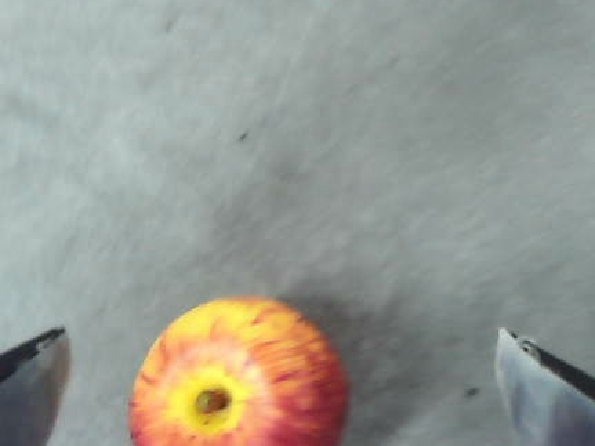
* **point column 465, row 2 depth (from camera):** 27.5 cm
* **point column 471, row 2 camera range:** 27.4 cm
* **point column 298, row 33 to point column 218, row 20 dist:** 4.1 cm
